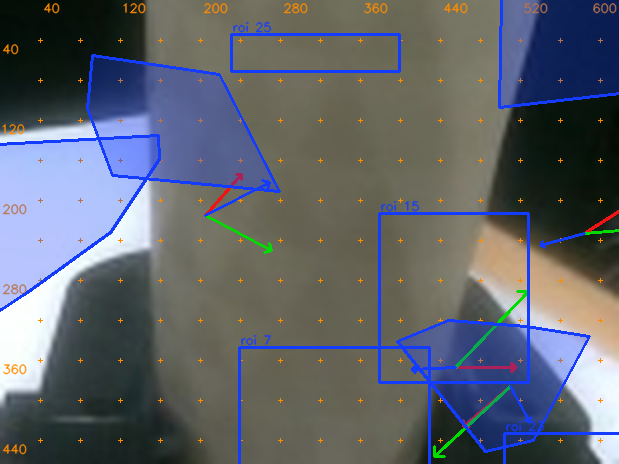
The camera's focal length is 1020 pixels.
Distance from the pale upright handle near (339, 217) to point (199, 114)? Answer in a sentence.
It comes to 11 millimeters.
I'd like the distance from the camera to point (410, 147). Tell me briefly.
Roughly 66 millimeters.
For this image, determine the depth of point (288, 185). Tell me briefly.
About 67 millimeters from the camera.
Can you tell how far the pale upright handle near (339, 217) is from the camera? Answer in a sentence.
The camera is 68 millimeters from the pale upright handle near (339, 217).
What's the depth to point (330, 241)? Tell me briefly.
Approximately 69 millimeters.
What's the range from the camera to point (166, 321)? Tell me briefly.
Maybe 79 millimeters.
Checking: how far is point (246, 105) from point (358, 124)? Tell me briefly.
Roughly 7 millimeters in a straight line.
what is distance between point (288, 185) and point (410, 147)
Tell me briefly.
~8 millimeters
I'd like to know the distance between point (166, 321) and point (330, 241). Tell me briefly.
About 17 millimeters, straight-line.
